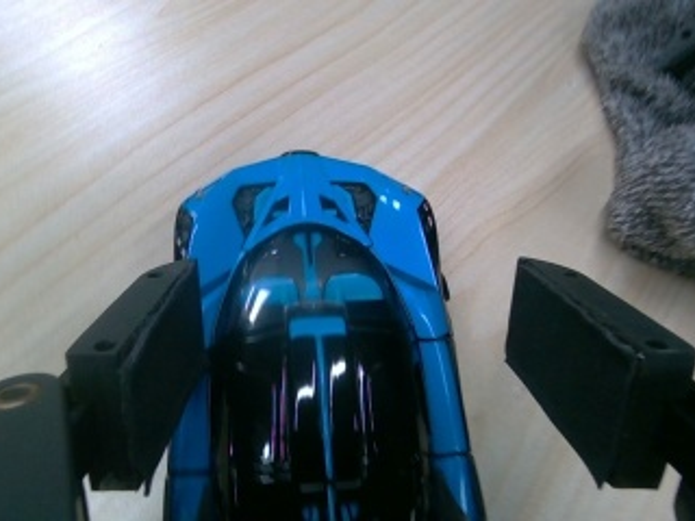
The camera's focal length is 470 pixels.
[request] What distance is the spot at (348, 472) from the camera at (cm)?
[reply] Looks like 8.6 cm.
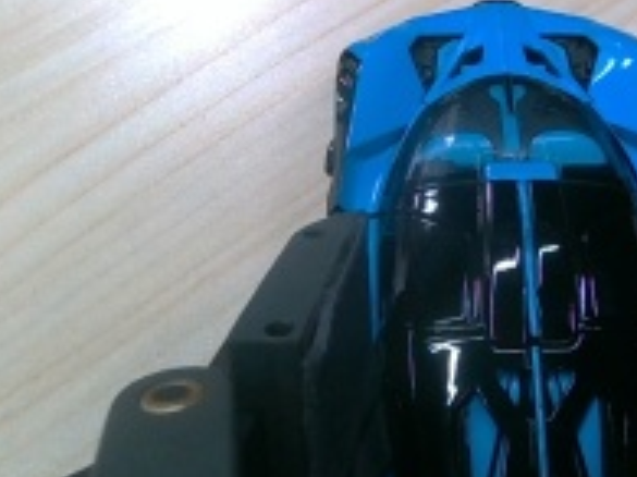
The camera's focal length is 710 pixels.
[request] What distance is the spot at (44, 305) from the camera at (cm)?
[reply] Looks like 15.0 cm.
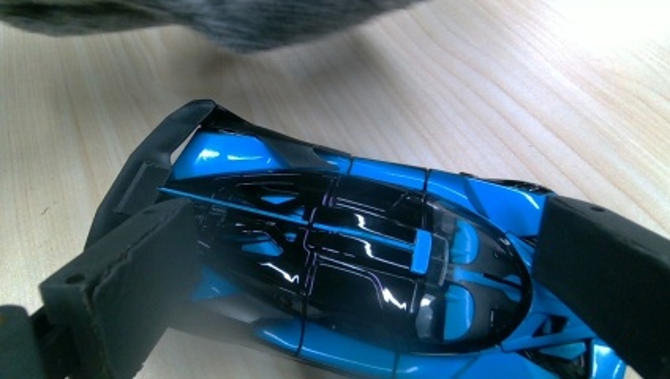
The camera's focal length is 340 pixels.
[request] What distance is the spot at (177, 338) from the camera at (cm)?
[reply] Looks like 11.0 cm.
